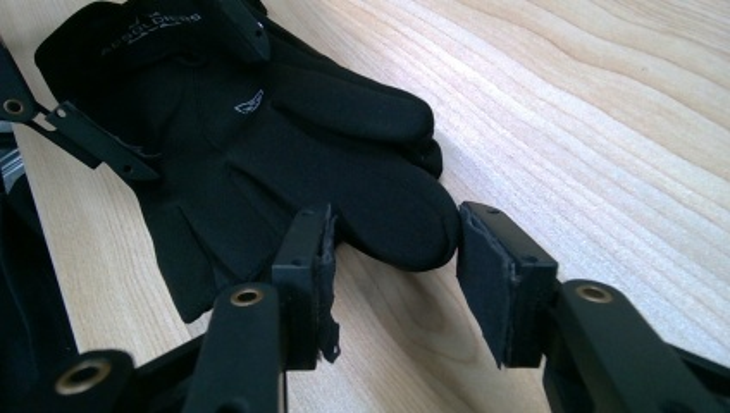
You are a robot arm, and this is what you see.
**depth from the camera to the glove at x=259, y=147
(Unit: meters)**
0.131

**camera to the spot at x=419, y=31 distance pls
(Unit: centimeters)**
17.6

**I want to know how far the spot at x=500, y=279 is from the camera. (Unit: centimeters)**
7.6

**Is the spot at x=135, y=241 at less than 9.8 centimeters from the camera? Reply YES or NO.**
NO

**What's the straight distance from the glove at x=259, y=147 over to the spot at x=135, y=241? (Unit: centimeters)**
7.8

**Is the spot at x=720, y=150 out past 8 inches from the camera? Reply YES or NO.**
NO

